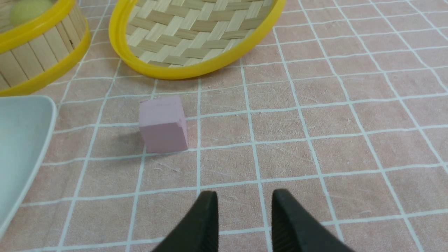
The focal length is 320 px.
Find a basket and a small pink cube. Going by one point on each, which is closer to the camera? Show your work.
Basket: pixel (179, 39), depth ~ 39.2 cm
Small pink cube: pixel (162, 123), depth ~ 25.6 cm
Compare the depths: 25.6 < 39.2
Closer: small pink cube
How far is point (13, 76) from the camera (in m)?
0.341
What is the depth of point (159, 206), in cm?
24.2
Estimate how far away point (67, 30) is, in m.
0.375
